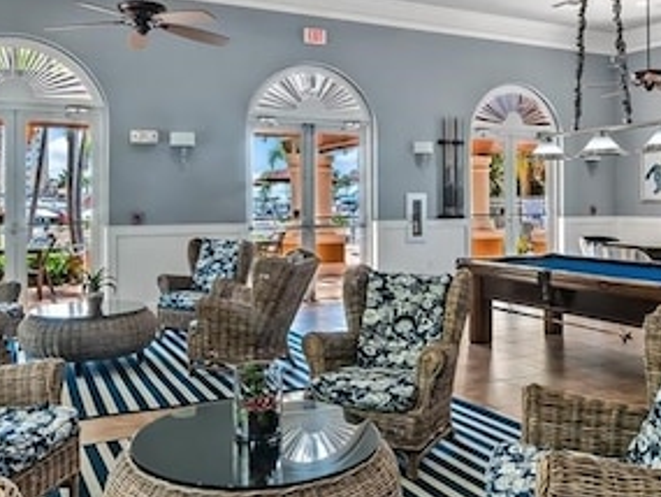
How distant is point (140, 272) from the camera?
789 cm

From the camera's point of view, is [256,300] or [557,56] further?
[557,56]

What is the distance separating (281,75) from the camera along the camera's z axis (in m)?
8.56

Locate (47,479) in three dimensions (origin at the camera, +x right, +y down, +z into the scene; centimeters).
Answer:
(-112, 90, 305)

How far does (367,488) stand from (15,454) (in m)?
1.35

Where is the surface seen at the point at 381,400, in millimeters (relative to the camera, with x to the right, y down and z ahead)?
(237, 702, 3619)

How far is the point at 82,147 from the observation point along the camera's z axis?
25.1 ft

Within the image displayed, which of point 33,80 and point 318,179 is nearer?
point 33,80

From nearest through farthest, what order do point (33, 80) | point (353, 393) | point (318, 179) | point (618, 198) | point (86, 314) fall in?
point (353, 393)
point (86, 314)
point (33, 80)
point (318, 179)
point (618, 198)

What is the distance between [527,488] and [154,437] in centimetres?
135

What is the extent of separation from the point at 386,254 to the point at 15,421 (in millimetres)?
6573

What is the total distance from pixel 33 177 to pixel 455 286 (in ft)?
16.9

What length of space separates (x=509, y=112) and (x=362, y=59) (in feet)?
8.23

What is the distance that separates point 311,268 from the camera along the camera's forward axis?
555 cm

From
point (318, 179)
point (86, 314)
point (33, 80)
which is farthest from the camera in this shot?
point (318, 179)

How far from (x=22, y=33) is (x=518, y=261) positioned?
5.21m

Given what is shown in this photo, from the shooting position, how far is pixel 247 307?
5385 millimetres

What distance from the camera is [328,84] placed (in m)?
8.99

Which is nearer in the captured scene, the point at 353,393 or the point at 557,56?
the point at 353,393

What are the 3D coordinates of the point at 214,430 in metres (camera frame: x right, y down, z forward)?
(-0.45, 0.69, 2.95)

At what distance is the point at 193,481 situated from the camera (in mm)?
2443

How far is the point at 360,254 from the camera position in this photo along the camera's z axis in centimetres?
934

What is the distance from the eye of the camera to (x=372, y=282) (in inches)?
171
